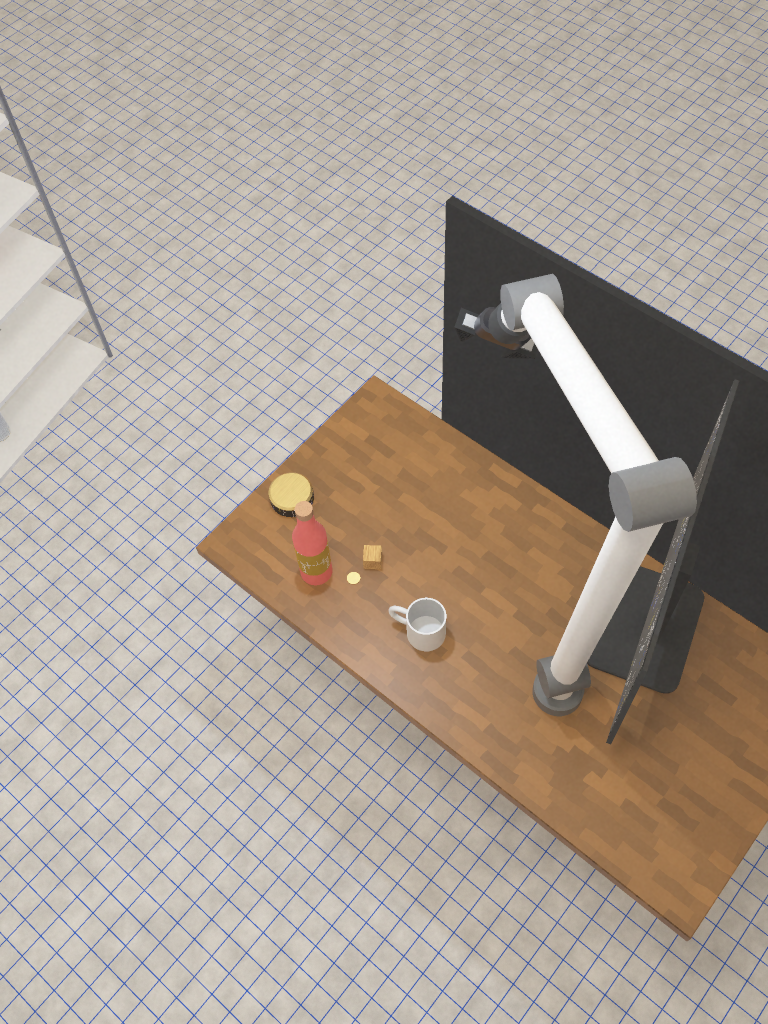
Between the bottle at 311,546 and the surface at 16,298, how much farther out is the latter?
Answer: 0.88 m
Give the depth of the block at 372,557 relative to the camera.
Answer: 1.91 m
Is the mug at 423,623 or is the surface at 323,960 the farther one from the camera?
Answer: The surface at 323,960
Which of these two is further from the camera: the surface at 559,406, the monitor at 639,600?
Answer: The surface at 559,406
How far does the camera sit from the surface at 567,285?
Answer: 1.94 m
Which is closer to the camera if you compare the surface at 118,850 and the surface at 535,167?
Answer: The surface at 118,850
